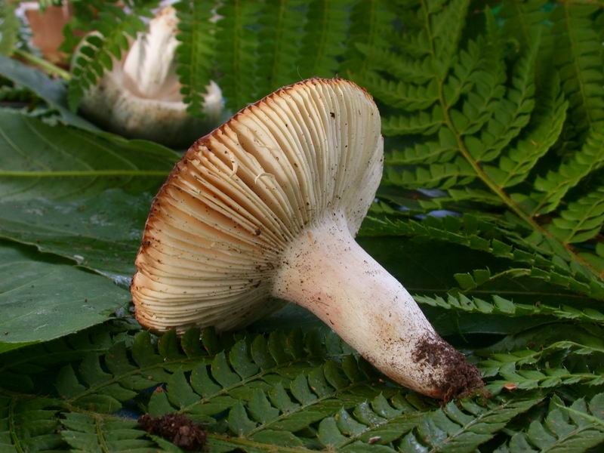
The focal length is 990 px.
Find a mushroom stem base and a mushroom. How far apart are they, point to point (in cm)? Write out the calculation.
Mushroom stem base: pixel (371, 311), depth ≈ 25.5 cm
Mushroom: pixel (288, 235), depth ≈ 26.3 cm
Gap across the image ≈ 2.9 cm
Depth gap = 26.3 - 25.5 = 0.8 cm
Distance = √(gap across the image² + depth gap²) = √(2.9² + 0.8²) = 3.0 cm
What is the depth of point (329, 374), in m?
0.26
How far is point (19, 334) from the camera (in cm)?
25.5
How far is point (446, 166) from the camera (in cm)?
33.6
